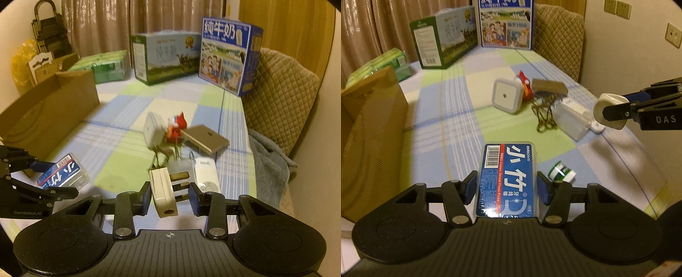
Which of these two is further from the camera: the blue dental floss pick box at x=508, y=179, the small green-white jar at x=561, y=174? The small green-white jar is farther.
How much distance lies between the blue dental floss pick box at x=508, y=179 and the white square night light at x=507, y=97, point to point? Roughly 21.9 cm.
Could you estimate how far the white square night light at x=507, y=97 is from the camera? Approximately 32.1 cm.
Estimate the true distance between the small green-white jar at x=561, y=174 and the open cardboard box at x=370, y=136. About 28.0 cm, straight-line.
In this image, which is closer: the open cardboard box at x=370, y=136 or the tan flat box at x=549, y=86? The open cardboard box is closer.
